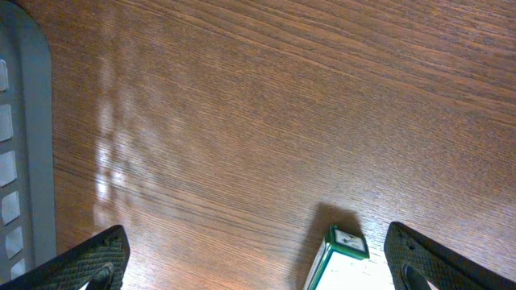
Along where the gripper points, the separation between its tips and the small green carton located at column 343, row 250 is 0.074 meters.
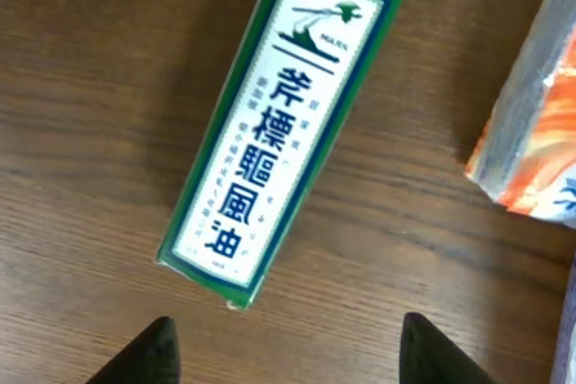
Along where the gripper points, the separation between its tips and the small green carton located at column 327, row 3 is 0.054 meters.
